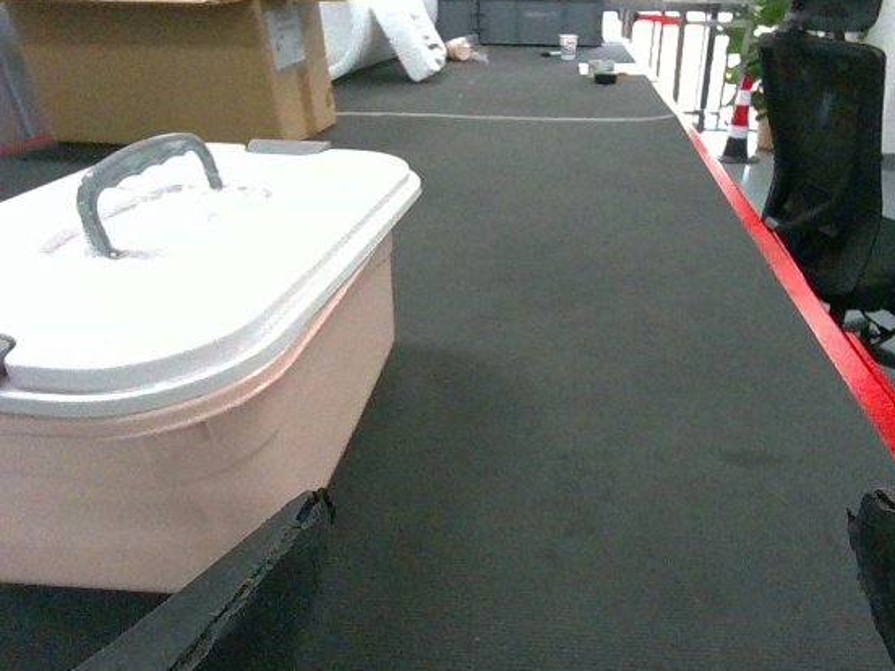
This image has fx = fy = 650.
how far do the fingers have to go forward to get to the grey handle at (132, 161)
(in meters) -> 0.280 m
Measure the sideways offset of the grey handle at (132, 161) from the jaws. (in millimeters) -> Left by 230 mm
